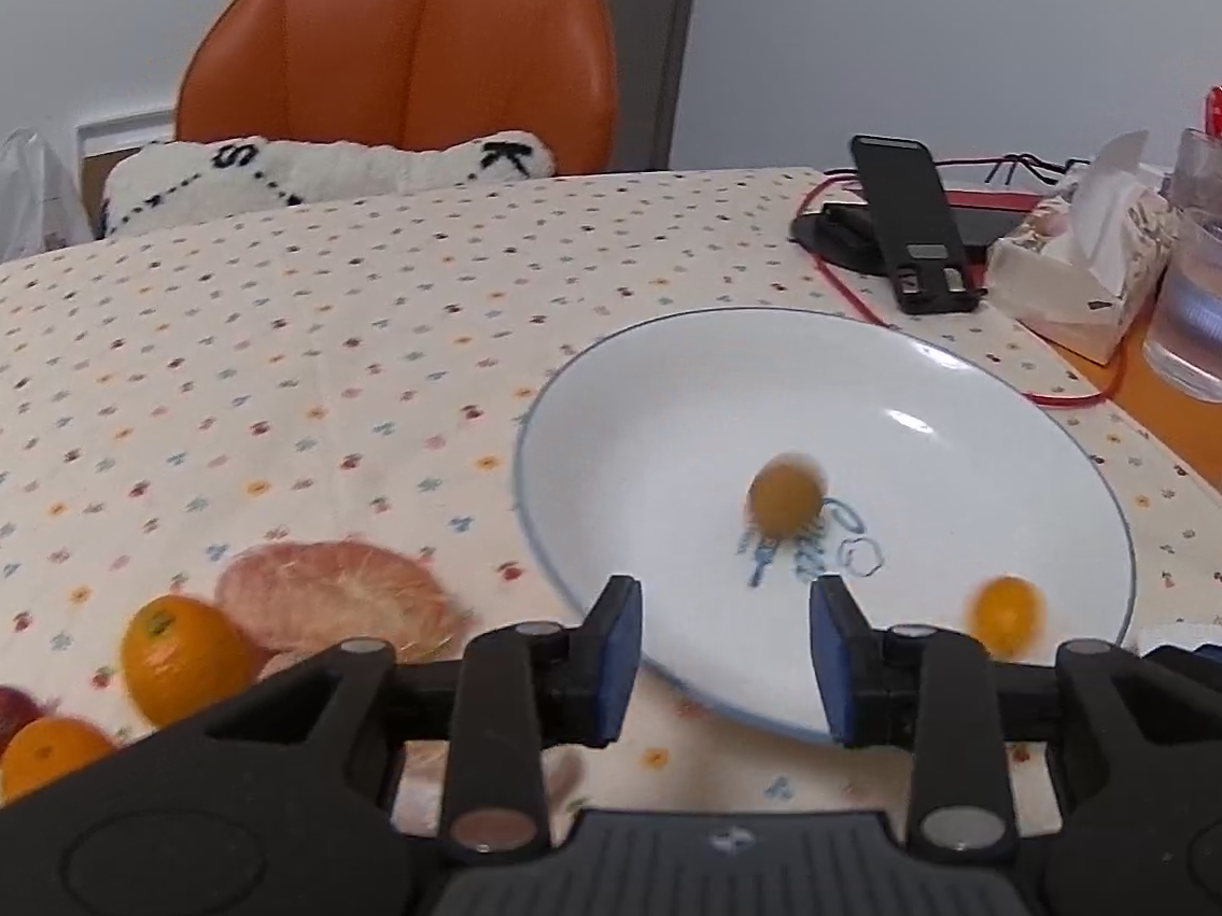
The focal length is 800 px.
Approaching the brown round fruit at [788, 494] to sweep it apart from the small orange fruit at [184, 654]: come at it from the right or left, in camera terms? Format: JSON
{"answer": "left"}
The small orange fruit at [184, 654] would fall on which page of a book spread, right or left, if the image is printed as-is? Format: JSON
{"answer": "left"}
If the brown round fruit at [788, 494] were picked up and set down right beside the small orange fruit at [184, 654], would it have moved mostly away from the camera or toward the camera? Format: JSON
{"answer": "toward the camera"}
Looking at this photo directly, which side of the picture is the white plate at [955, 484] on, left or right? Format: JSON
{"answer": "right"}
